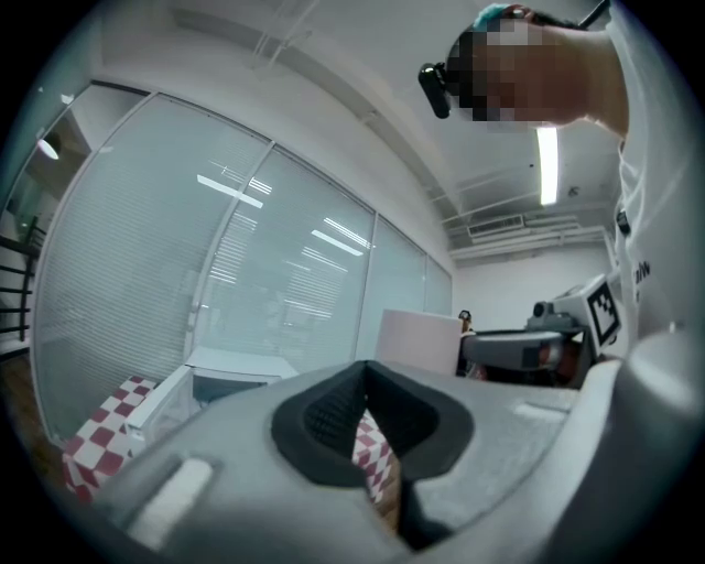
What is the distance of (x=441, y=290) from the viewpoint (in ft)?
8.625

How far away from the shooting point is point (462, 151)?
1668 mm

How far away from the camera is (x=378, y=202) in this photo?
1.751 metres

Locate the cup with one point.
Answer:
(421,342)

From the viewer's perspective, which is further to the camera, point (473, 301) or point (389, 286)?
point (473, 301)

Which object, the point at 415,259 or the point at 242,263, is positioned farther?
the point at 415,259

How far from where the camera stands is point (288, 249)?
1.079m

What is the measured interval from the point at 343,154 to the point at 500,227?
278.0cm

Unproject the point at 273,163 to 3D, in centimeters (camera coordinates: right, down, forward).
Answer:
(-61.2, -88.9, 102.9)

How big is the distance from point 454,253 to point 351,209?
8.162 ft

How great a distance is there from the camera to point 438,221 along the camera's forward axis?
2.811 m

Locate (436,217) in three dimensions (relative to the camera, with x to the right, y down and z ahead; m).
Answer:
(1.506, -1.170, 2.770)

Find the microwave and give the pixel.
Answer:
(226, 379)

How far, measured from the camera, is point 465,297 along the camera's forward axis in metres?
2.871

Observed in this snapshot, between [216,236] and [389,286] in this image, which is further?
[389,286]

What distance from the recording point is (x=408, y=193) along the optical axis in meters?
2.193

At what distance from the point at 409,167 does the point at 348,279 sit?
2.193 metres

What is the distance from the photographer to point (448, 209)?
8.965ft

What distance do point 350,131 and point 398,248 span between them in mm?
1526
